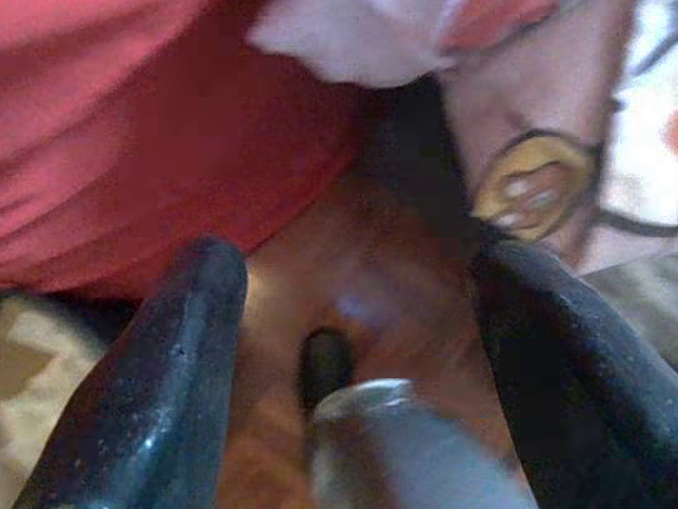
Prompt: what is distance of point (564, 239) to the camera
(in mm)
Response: 286

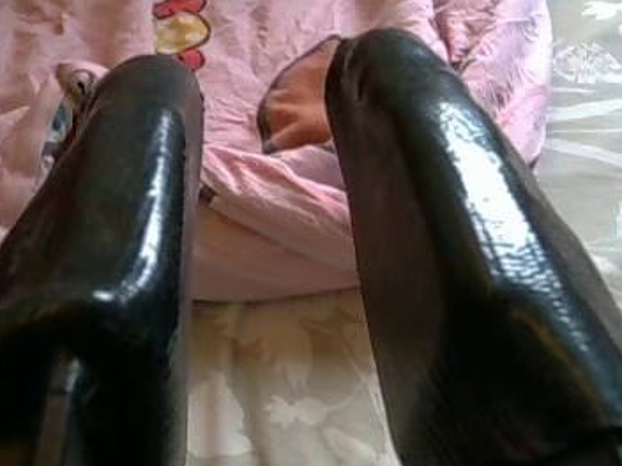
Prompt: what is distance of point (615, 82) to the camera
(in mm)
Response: 647

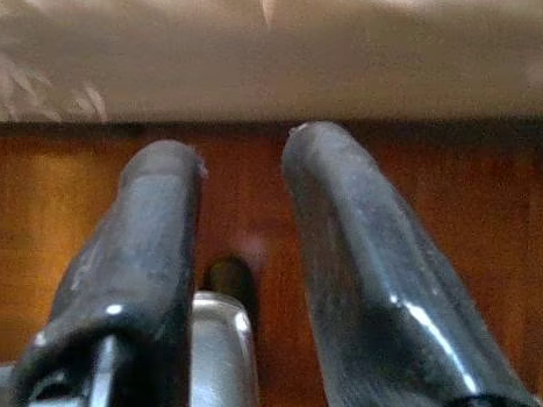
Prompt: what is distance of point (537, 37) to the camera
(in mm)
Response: 337

